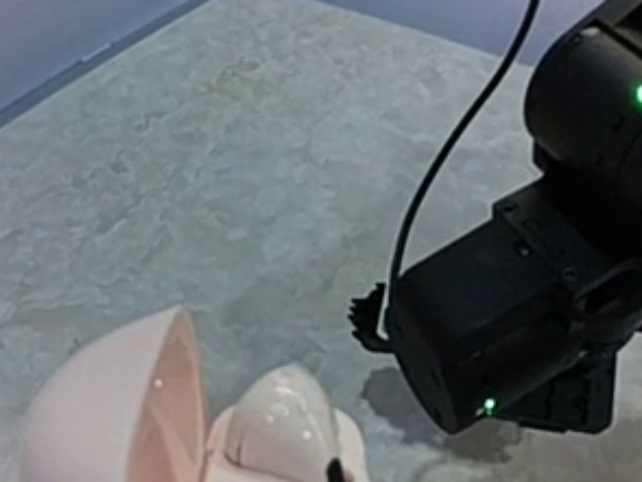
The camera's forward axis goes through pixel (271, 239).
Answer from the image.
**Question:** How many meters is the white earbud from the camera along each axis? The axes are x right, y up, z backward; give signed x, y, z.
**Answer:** (0.002, -0.023, -0.086)

